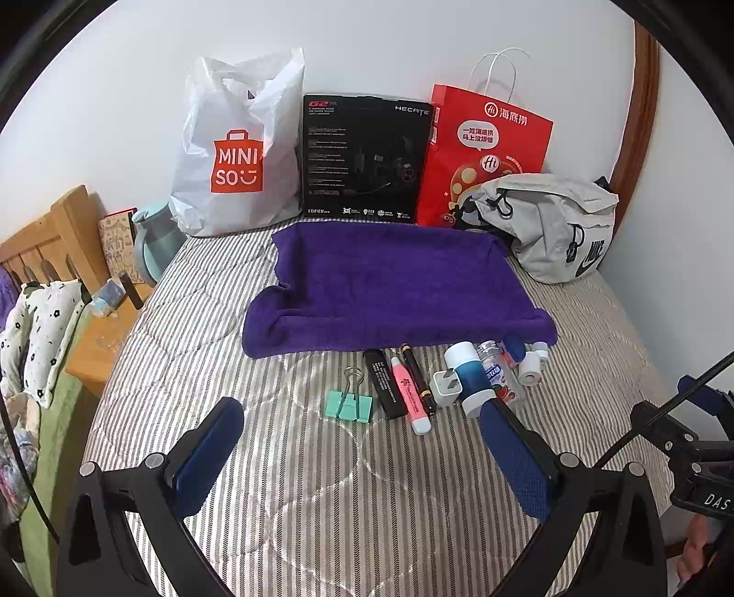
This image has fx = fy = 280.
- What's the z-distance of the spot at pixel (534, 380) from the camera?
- 11.0 in from the camera.
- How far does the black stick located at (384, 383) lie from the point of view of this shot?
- Somewhere near 10.8 in.
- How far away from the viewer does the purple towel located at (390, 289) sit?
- Somewhere near 14.8 in.
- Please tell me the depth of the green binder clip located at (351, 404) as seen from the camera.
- I'd say 10.4 in.
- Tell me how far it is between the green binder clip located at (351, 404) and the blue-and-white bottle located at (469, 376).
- They're about 4.7 in apart.
